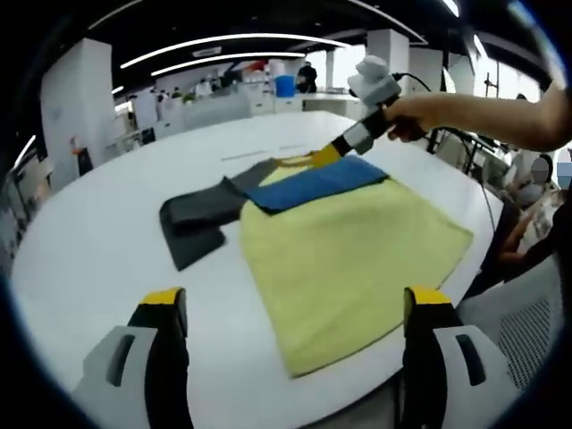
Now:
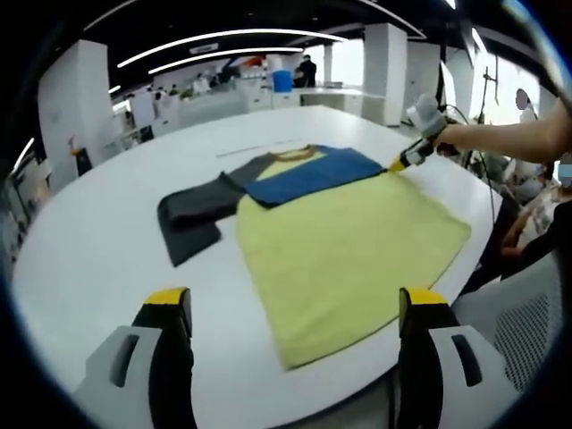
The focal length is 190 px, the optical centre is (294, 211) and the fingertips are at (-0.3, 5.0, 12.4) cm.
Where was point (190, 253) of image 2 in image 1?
[194, 257]
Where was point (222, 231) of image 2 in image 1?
[226, 237]
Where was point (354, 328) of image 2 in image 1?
[358, 335]
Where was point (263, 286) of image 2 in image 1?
[267, 292]
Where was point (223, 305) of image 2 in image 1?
[227, 311]
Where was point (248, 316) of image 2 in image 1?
[252, 323]
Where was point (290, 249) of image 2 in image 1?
[294, 256]
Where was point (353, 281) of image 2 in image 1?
[357, 287]
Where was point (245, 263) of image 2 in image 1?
[249, 268]
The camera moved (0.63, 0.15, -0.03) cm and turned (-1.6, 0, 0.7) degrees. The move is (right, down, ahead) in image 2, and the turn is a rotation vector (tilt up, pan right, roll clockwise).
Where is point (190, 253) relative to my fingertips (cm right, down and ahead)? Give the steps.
Match in image 1: (194, 257)
Lens distortion: too large to triangulate
Depth by eye ≈ 24.8 cm
Right of the camera ≈ -15.4 cm
Down from the camera ≈ 6.2 cm
From the fingertips = (right, down, depth) - fingertips = (-15.4, 6.2, 24.8) - (-0.3, 5.0, 12.4) = (-15.1, 1.2, 12.4) cm
Between the fingers? no
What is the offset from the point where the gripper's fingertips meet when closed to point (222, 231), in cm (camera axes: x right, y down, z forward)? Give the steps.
Match in image 1: (226, 237)
Lens distortion: small
With the camera's turn undone = (226, 237) rotated by (1.6, 0, -0.7) degrees = (227, 232)
Parallax in x = 227 - 222 = 5 px, too small to triangulate
Depth by eye ≈ 28.2 cm
Right of the camera ≈ -11.1 cm
Down from the camera ≈ 3.2 cm
From the fingertips = (right, down, depth) - fingertips = (-11.1, 3.2, 28.2) - (-0.3, 5.0, 12.4) = (-10.8, -1.8, 15.8) cm
Between the fingers? no
